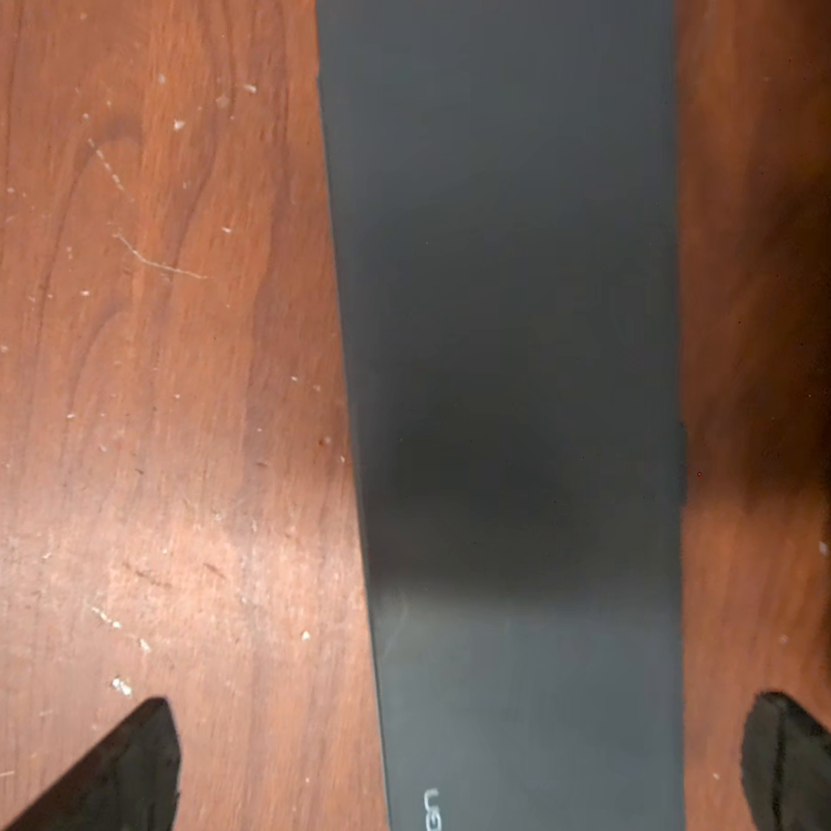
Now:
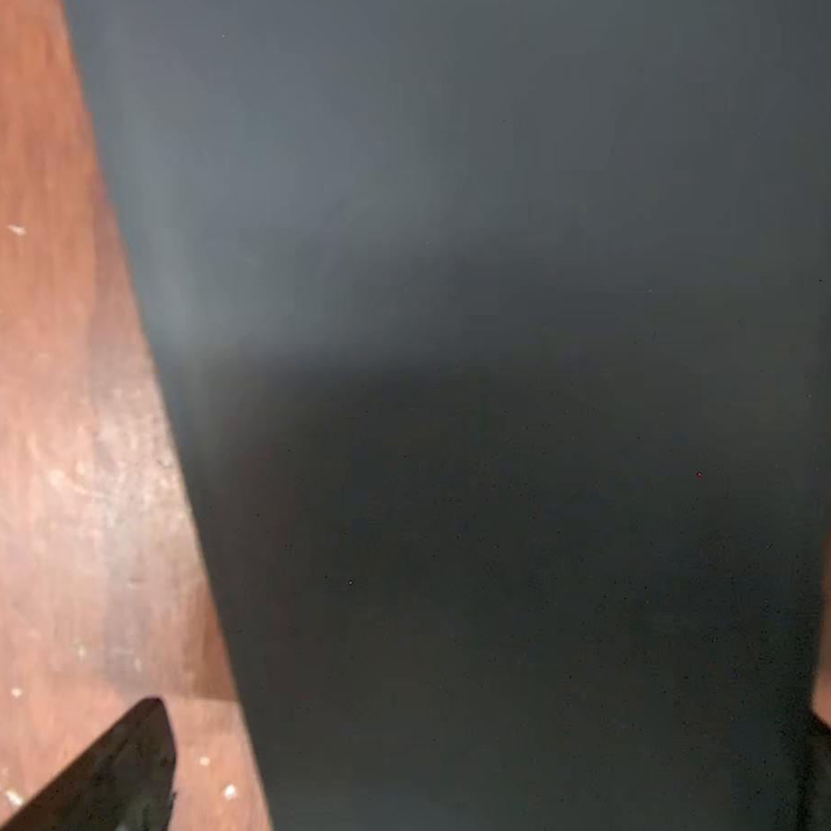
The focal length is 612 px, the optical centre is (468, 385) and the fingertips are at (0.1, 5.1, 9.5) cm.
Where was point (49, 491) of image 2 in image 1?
[214, 397]
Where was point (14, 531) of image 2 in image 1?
[187, 425]
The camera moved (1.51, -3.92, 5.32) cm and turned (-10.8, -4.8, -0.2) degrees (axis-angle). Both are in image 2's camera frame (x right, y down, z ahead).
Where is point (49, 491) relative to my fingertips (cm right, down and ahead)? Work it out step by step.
In image 1: (214, 397)
Lens distortion: small
Without the rotation = (214, 397) rotated by (10.8, 4.8, 0.2) degrees = (269, 281)
Shift in x = 269 - 49 = 220 px
Pixels from centre = 269 - 468 = -199 px
Depth = (focal length * move right - pixels from centre * move ahead) / shift = (612 * 1.51 - (-199) * 5.32) / 220 = (924.12 - (-1058.68)) / 220 = 1982.8 / 220 = 9.0 cm
Right of the camera = (x - centre x) * depth / focal length = (49 - 468) * 9.0 / 612 = -6.2 cm
Down from the camera = (y - centre y) * depth / focal length = (491 - 385) * 9.0 / 612 = 1.6 cm
From the fingertips = (right, down, depth) - fingertips = (-6.2, 1.6, 9.0) - (0.1, 5.1, 9.5) = (-6.3, -3.5, -0.5) cm
Between the fingers? no
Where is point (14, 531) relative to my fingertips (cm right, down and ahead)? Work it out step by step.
In image 1: (187, 425)
Lens distortion: small
Without the rotation = (187, 425) rotated by (10.8, 4.8, 0.2) degrees = (246, 309)
Shift in x = 246 - 14 = 232 px
Pixels from centre = 246 - 468 = -222 px
Depth = (focal length * move right - pixels from centre * move ahead) / shift = (612 * 1.51 - (-222) * 5.32) / 232 = (924.12 - (-1181.04)) / 232 = 2105.16 / 232 = 9.1 cm
Right of the camera ≈ -6.7 cm
Down from the camera ≈ 2.0 cm
From the fingertips = (right, down, depth) - fingertips = (-6.7, 2.0, 9.1) - (0.1, 5.1, 9.5) = (-6.8, -3.1, -0.4) cm
Between the fingers? no
